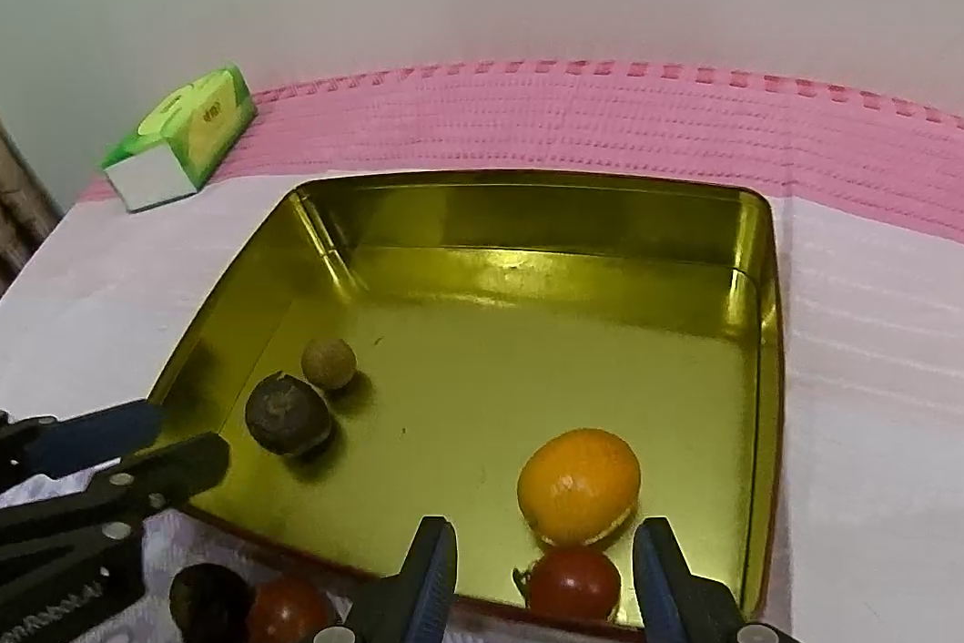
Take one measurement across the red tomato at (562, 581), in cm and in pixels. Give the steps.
True span ≈ 2.8 cm
Opposite edges: (528, 577), (620, 589)
Span in pixels = √((620 − 528)² + (589 − 577)²) = 93 px
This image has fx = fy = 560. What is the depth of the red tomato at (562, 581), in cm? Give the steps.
Distance = focal length × true span / span in pixels = 560 × 2.8 / 93 = 16.9 cm
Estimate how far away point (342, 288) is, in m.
0.284
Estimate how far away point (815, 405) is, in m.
0.206
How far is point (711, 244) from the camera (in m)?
0.237
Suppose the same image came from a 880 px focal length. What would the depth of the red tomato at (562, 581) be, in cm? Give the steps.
Distance = focal length × true span / span in pixels = 880 × 2.8 / 93 = 26.5 cm
